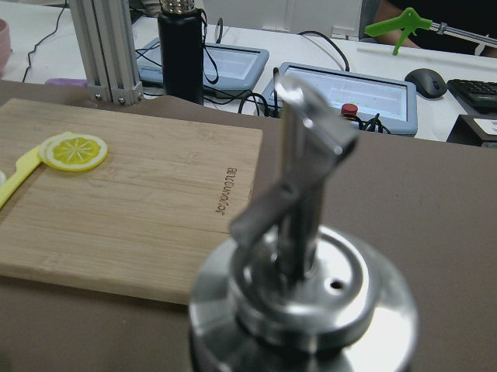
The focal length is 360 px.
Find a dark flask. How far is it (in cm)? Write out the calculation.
Pixel: (180, 19)
Edges: (161, 53), (203, 51)
Apparent size = √((203 − 161)² + (53 − 51)²) = 42 px
Physical size ≈ 6.9 cm
Depth = focal length × physical size / apparent size = 360 × 6.9 / 42 = 59.1 cm
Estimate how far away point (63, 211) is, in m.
0.32
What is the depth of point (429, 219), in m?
0.36
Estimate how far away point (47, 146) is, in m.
0.38
